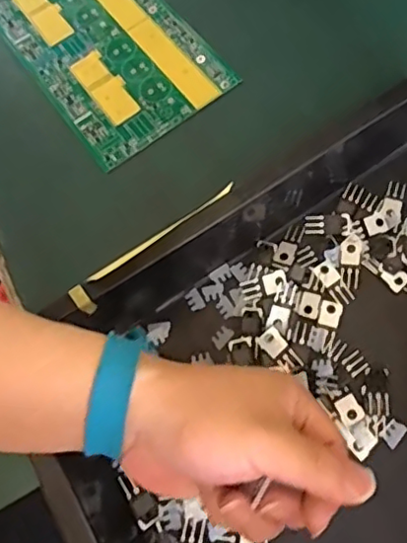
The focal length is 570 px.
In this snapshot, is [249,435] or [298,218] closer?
[249,435]

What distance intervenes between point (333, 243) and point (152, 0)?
0.32 meters

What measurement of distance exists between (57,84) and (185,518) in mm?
375

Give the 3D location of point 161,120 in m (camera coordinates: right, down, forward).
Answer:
(-0.038, -0.134, 0.499)

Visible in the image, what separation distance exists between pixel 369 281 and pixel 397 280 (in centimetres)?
2.1

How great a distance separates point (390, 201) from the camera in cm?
43.1

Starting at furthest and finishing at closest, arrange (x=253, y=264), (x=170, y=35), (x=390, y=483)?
(x=170, y=35)
(x=253, y=264)
(x=390, y=483)

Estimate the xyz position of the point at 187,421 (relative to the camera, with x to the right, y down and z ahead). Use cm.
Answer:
(-0.6, 7.1, 30.0)

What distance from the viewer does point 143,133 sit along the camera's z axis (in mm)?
498

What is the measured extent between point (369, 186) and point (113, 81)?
255 millimetres

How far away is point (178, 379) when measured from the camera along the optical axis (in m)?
0.31

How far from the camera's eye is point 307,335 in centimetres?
41.5

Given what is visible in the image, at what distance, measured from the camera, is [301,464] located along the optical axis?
0.29 metres

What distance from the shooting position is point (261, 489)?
12.19 inches

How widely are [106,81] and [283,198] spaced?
20.9 cm

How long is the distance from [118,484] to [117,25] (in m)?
0.40

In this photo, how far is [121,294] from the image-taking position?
0.44 m

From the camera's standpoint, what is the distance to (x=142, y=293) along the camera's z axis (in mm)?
443

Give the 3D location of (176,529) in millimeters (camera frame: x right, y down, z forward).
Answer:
(-14, 156, 394)

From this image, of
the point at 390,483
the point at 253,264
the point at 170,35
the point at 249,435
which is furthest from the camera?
the point at 170,35

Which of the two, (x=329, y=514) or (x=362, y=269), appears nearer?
(x=329, y=514)

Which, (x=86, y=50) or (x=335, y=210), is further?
(x=86, y=50)

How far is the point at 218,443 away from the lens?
0.30m
